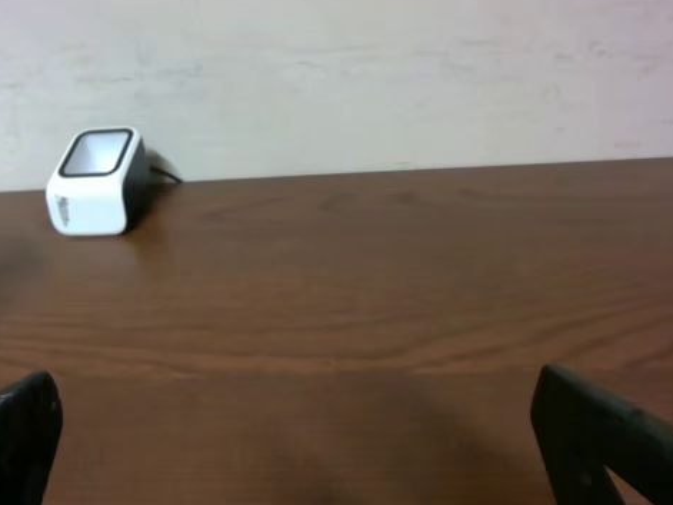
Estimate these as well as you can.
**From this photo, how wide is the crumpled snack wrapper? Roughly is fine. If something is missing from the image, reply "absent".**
absent

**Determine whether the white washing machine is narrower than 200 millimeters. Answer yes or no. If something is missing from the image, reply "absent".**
absent

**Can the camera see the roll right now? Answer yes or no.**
no

